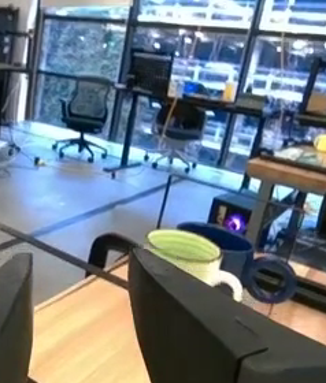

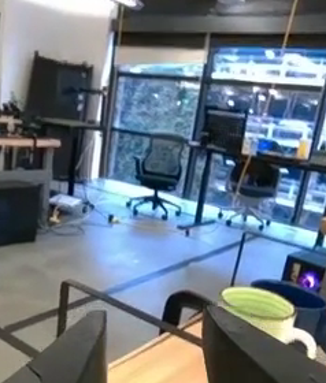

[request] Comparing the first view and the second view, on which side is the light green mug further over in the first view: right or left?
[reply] Left.
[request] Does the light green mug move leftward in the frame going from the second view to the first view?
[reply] Yes.
